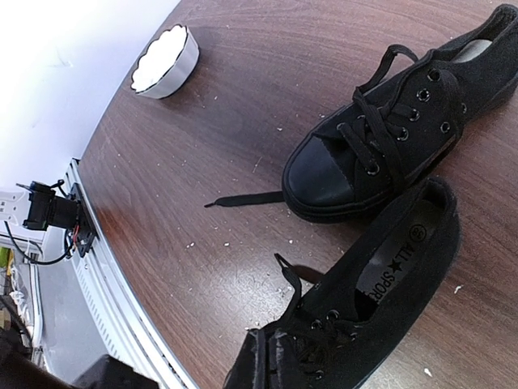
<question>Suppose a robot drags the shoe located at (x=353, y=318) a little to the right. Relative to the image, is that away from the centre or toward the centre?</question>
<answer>away from the centre</answer>
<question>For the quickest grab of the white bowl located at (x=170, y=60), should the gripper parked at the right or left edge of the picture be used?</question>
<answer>left</answer>
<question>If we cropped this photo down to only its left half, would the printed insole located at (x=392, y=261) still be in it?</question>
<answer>no</answer>
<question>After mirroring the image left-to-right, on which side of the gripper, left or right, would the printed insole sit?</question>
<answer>left</answer>
